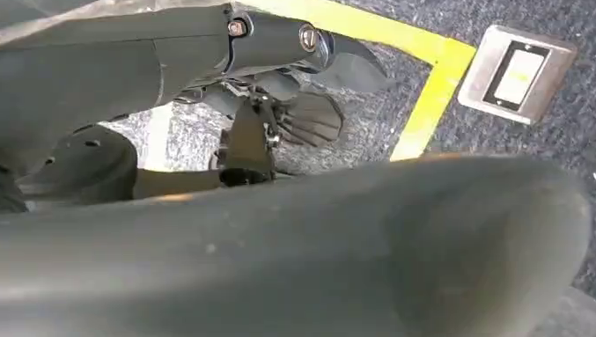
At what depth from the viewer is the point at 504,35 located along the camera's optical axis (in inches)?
21.84

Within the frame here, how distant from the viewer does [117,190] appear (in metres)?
0.22

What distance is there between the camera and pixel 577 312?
2.182 ft

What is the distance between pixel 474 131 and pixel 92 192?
57.0 cm

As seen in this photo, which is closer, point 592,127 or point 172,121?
point 592,127

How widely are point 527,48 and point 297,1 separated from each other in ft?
1.15

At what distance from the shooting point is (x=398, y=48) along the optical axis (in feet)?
1.98

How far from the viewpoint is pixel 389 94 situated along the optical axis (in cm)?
63.1

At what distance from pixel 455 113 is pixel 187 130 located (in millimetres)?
524

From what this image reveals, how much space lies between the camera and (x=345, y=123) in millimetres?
670

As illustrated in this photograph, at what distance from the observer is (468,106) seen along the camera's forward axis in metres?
0.60

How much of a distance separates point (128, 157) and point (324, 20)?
476 millimetres

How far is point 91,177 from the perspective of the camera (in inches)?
8.18

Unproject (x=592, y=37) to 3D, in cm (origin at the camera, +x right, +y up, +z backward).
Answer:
(39.3, 17.5, -52.7)

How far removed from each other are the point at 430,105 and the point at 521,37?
0.490 feet

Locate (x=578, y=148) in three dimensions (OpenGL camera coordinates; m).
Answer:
(0.414, 0.029, -0.576)

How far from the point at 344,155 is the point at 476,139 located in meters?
0.21

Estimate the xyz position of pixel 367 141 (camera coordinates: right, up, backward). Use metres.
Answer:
(0.120, 0.047, -0.669)

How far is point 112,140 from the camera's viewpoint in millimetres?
242

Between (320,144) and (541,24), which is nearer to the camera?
(541,24)
